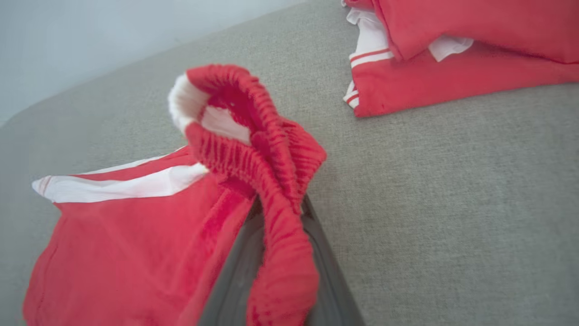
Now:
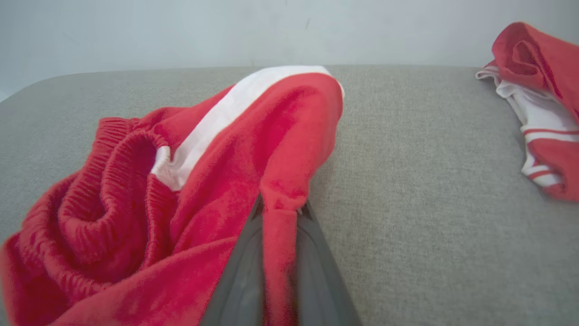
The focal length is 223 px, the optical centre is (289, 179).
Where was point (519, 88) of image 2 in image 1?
[361, 11]
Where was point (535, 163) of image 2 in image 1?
[353, 88]
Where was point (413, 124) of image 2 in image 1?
[272, 77]
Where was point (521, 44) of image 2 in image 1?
out of view
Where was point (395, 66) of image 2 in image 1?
[277, 11]
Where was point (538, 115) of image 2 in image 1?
[366, 39]
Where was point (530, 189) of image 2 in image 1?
[347, 113]
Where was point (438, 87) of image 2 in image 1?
[303, 28]
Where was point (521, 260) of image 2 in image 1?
[326, 173]
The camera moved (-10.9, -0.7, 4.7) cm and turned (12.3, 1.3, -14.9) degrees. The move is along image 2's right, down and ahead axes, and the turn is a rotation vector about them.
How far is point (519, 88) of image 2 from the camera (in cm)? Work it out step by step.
Match in image 1: (361, 11)
Lens distortion: too large to triangulate
Depth ≈ 18.9 cm
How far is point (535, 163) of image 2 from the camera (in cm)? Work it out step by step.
Match in image 1: (353, 88)
Lens distortion: too large to triangulate
Depth ≈ 14.5 cm
